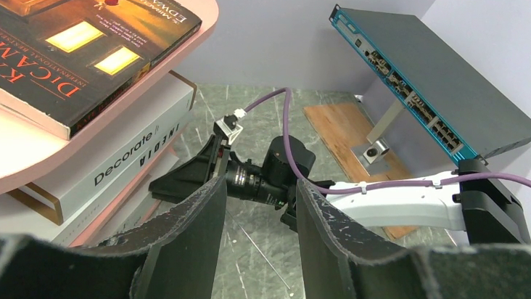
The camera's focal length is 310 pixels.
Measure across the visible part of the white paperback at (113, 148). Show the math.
Physical size ≈ 21.0 cm
Endpoints: (43, 203), (193, 88)
Apparent size = sqrt((193 - 43)^2 + (203 - 88)^2) = 189 px
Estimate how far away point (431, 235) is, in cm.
80.6
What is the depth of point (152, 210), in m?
0.55
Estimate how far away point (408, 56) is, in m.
0.68
